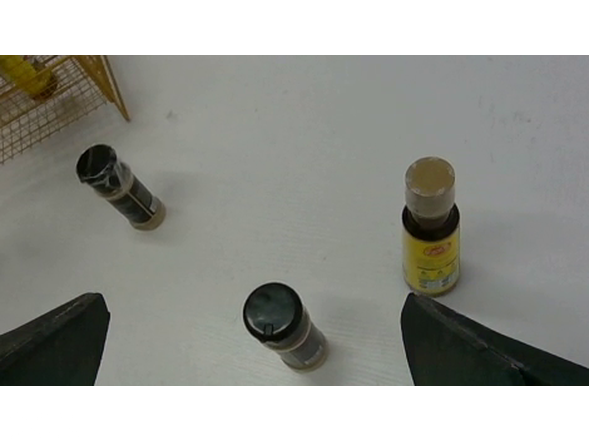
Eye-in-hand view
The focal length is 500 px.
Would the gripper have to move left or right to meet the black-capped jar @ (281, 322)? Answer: right
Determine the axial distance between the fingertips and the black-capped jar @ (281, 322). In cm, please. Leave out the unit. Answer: 8.5
